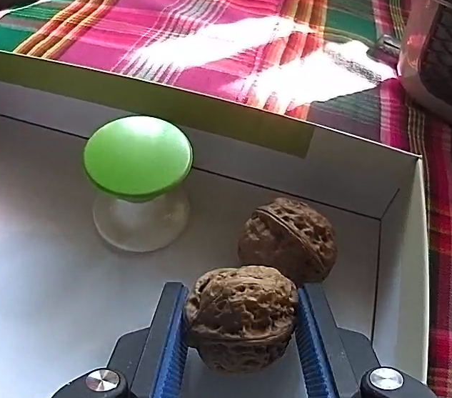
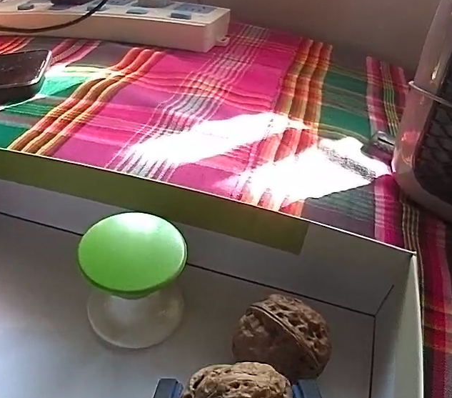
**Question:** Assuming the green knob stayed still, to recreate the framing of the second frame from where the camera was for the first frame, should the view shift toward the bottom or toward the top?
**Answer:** toward the top

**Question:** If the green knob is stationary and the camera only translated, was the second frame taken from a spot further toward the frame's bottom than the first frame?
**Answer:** no

